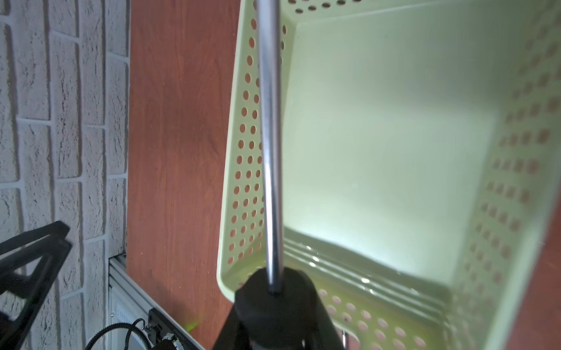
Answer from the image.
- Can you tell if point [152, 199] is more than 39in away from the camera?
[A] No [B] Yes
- A
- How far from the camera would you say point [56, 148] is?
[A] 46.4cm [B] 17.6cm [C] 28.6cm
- A
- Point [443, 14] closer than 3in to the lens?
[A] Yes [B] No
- B
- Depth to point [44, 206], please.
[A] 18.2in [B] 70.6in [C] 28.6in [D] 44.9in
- A
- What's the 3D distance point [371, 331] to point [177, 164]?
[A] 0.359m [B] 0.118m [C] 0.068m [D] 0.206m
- A
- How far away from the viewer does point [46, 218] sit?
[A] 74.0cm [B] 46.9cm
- B
